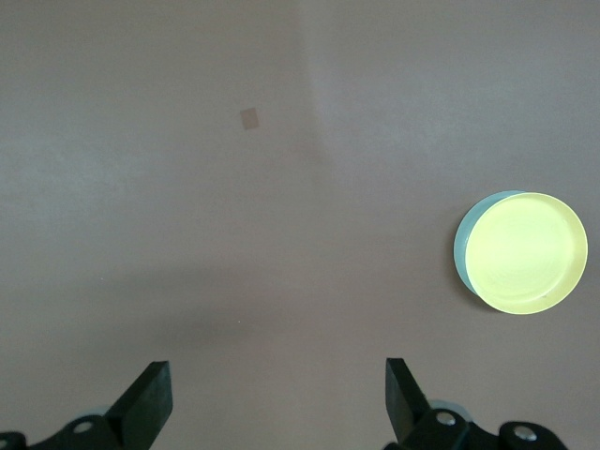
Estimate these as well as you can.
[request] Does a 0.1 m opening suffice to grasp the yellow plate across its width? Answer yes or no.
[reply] no
